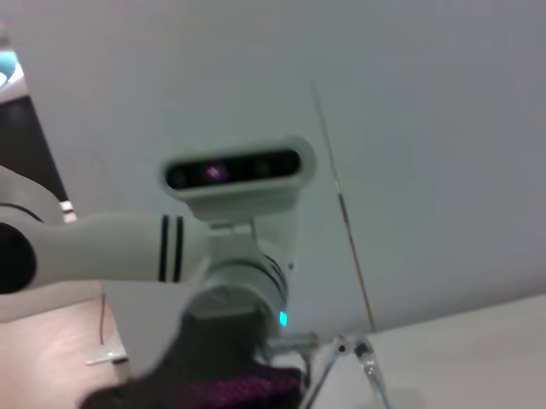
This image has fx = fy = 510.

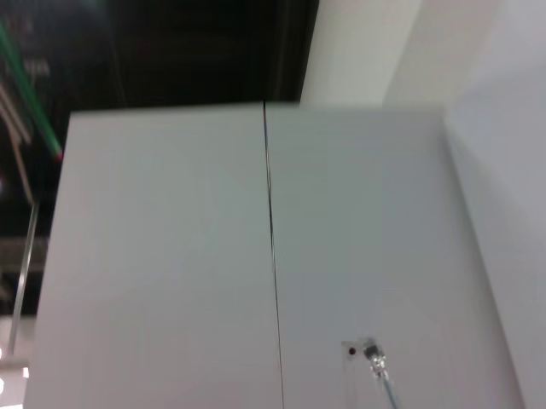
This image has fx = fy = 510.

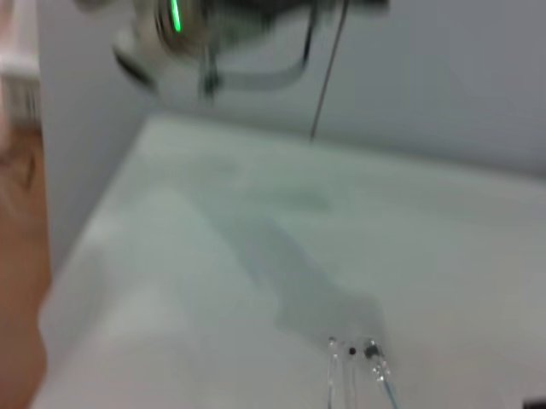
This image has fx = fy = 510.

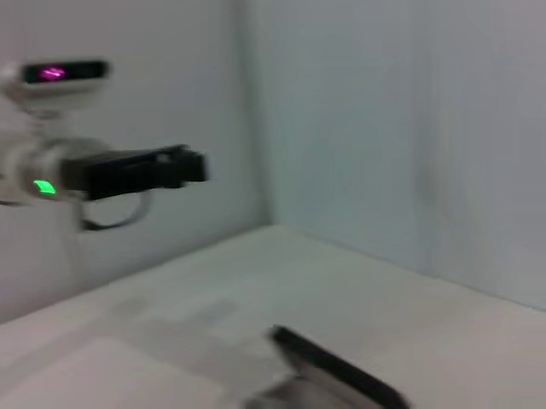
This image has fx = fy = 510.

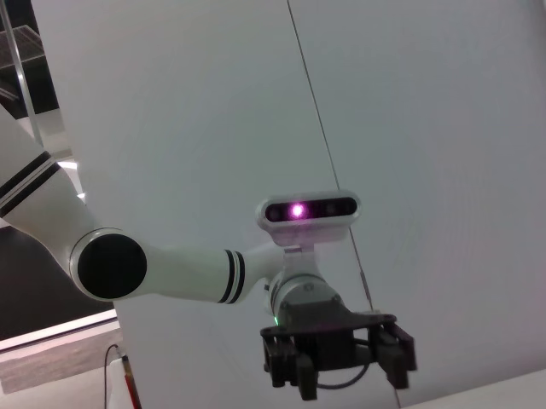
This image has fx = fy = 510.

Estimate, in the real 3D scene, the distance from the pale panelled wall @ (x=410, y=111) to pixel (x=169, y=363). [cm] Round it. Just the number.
54
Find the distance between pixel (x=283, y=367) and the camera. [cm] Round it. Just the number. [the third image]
42
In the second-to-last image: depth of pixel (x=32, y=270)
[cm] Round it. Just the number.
86
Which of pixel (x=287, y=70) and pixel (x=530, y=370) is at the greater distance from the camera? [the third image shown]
pixel (x=287, y=70)
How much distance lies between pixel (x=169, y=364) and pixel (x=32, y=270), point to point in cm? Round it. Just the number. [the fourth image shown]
36
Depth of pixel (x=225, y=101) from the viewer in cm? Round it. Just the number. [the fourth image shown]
100
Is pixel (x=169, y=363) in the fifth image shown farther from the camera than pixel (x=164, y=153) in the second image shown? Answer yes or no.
No.
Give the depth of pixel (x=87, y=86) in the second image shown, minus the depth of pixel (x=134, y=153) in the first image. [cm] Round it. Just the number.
286
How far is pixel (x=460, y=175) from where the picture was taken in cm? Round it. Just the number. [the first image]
74
